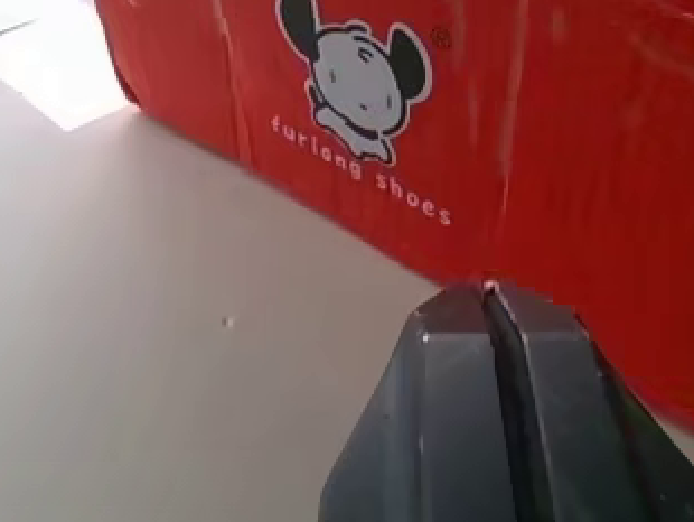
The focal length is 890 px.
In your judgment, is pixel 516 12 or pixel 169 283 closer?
pixel 516 12

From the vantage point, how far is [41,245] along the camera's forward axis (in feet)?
0.74

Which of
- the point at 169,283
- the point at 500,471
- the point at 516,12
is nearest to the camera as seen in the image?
the point at 500,471

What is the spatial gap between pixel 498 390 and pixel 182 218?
0.558ft

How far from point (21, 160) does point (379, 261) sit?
0.11 metres

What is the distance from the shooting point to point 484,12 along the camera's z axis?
0.16 m

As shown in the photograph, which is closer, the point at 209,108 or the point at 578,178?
the point at 578,178

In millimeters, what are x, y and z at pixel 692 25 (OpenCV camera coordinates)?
(52, -36, 130)

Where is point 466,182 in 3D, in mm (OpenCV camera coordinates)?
(25, -16, 183)

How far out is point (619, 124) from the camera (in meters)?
0.15

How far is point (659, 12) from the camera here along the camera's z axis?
0.437ft

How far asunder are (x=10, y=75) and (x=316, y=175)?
0.13 metres

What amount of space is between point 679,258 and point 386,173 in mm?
70

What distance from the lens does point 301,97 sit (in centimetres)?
20.7

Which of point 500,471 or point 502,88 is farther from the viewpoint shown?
point 502,88

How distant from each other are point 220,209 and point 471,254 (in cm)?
7.3

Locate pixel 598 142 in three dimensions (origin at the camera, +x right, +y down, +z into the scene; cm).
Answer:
(4.5, -2.1, 15.4)

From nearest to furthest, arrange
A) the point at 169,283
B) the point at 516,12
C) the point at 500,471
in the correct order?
the point at 500,471 < the point at 516,12 < the point at 169,283

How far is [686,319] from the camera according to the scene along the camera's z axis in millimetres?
159

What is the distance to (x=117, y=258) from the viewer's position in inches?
8.71

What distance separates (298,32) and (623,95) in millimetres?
78

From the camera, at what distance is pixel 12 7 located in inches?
12.75

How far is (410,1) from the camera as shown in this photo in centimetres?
16.6
